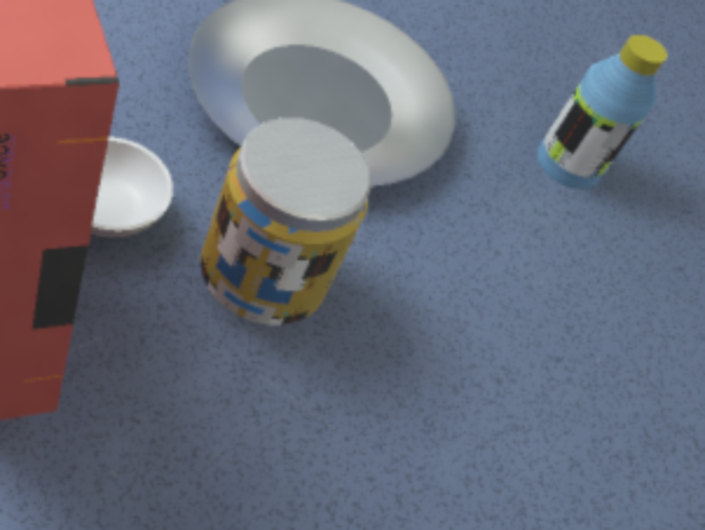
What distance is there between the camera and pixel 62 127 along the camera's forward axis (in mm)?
411

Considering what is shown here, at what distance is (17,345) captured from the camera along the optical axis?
530 millimetres

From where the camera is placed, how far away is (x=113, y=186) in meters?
0.71

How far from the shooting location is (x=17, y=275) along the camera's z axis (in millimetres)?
481

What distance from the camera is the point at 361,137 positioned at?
2.682 feet

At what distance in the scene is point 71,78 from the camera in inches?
15.54

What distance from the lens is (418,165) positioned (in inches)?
31.21

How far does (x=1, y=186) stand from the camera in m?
0.43

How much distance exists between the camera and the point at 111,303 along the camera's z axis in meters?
0.66
